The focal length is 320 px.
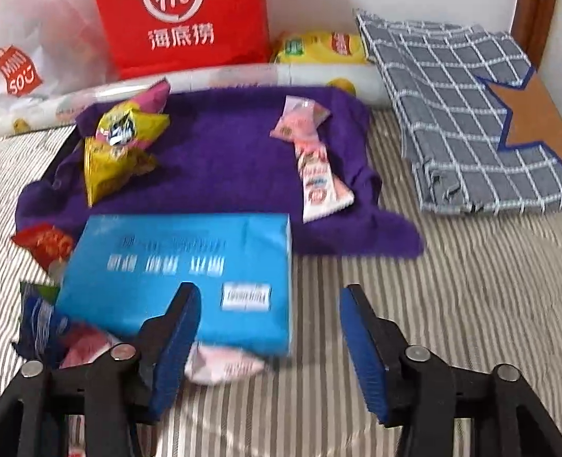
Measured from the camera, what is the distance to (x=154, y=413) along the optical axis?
0.211 feet

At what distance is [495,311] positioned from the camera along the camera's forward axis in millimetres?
219

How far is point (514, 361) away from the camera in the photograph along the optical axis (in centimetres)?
19.0

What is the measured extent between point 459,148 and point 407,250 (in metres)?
0.123

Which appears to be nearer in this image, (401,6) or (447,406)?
(447,406)

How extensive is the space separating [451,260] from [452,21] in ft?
1.438

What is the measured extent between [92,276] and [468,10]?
0.637 meters

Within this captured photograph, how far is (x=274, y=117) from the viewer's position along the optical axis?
14.03 inches

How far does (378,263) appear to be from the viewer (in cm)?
25.2

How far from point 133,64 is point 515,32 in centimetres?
66.0

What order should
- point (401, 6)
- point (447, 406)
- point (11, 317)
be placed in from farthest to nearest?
point (401, 6)
point (11, 317)
point (447, 406)

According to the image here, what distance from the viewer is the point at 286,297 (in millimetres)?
176

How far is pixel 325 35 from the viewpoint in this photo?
16.68 inches

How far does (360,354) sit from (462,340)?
168mm

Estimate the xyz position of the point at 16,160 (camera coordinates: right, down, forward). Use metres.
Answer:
(-0.403, -0.097, 0.360)

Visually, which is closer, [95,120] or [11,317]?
[11,317]

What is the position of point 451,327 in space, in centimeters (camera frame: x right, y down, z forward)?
(13.1, 7.7, 21.4)

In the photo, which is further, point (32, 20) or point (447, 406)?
point (32, 20)

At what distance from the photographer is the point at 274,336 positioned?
16.5 cm

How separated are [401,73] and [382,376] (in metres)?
0.319

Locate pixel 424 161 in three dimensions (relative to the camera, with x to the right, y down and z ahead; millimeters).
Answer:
(129, -58, 264)

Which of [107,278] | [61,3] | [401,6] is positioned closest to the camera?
[107,278]

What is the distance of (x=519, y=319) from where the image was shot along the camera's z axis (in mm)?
212
